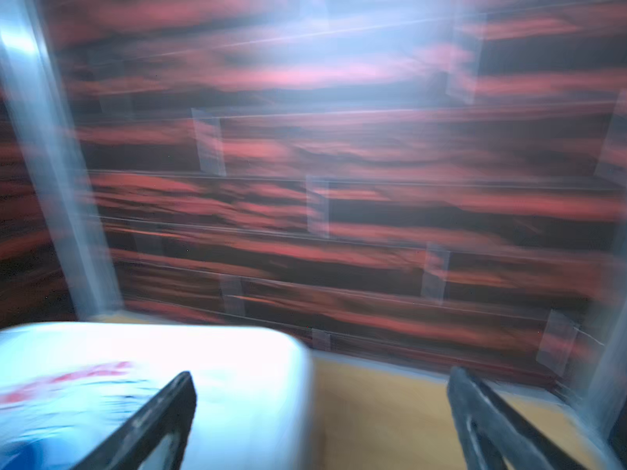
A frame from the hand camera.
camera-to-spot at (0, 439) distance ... 21.5 cm.
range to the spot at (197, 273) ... 67.3 cm.
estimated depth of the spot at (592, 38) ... 33.8 cm.
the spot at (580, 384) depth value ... 47.9 cm.
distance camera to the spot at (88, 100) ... 60.6 cm.
